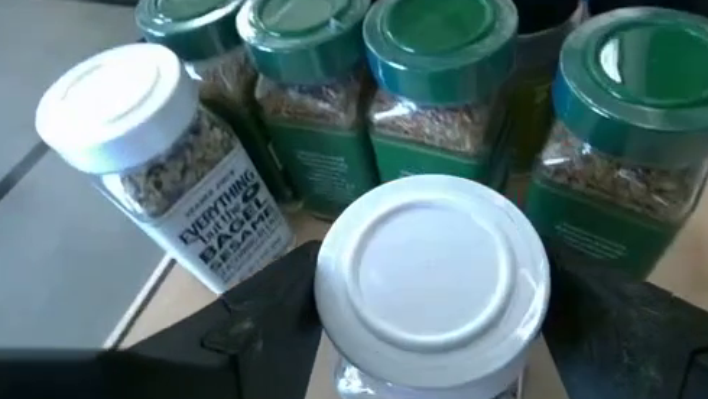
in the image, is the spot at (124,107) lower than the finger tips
No.
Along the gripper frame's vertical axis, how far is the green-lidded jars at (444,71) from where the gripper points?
The TCP, moving up or down in the gripper frame to center on the green-lidded jars at (444,71), needs to go 39 millimeters up.
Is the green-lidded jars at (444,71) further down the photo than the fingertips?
No.
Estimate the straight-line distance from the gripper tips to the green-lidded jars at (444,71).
From the end effector fingertips to the green-lidded jars at (444,71) it is 49 millimeters.
